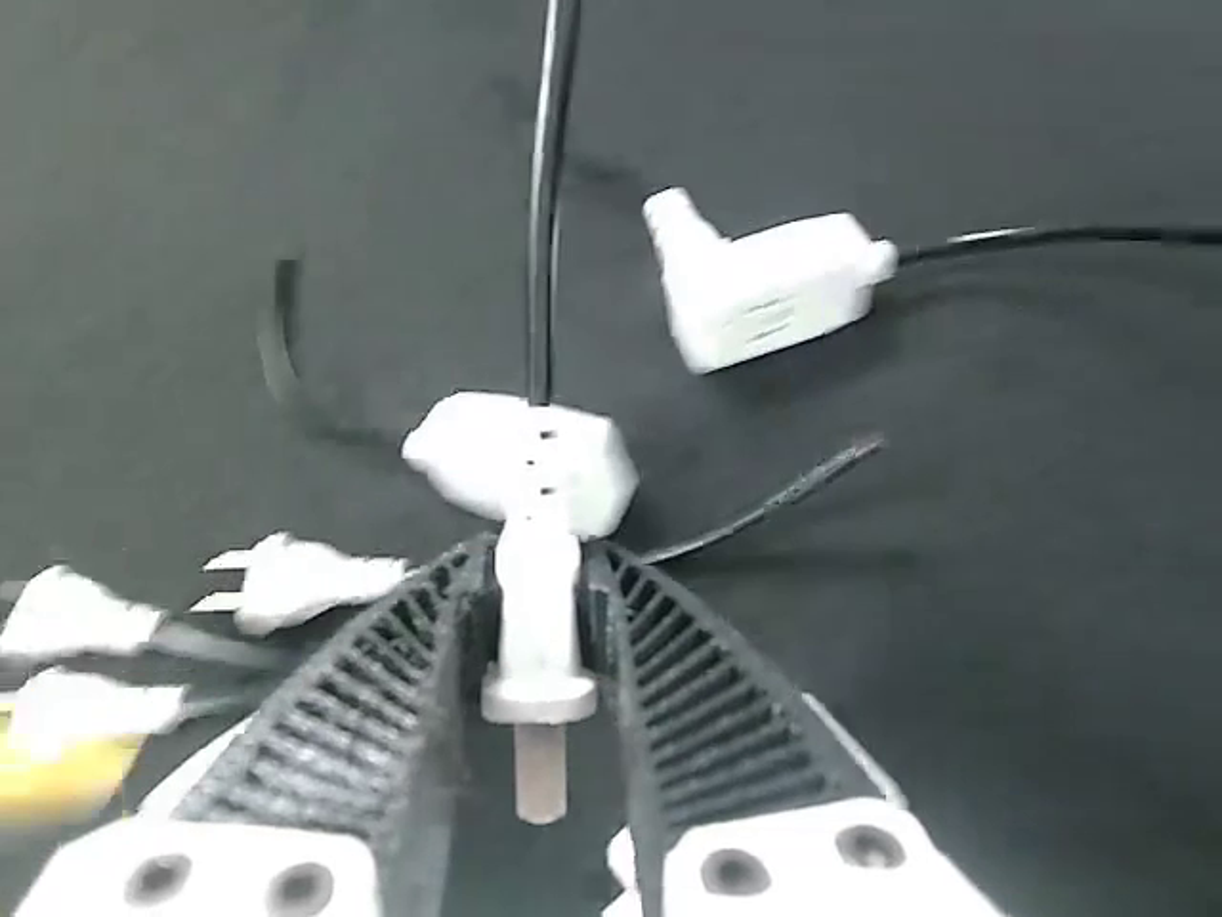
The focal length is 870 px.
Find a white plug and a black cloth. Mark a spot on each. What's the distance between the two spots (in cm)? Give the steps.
White plug: pixel (757, 295), depth ≈ 22.3 cm
Black cloth: pixel (995, 600), depth ≈ 18.9 cm
Difference across the image ≈ 8.5 cm
Depth difference = 22.3 - 18.9 = 3.4 cm
Total distance = sqrt(difference across the image^2 + depth difference^2) = sqrt(8.5^2 + 3.4^2) = 9.2 cm
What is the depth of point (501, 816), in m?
0.191
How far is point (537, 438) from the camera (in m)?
0.150
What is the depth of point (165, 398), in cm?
28.8
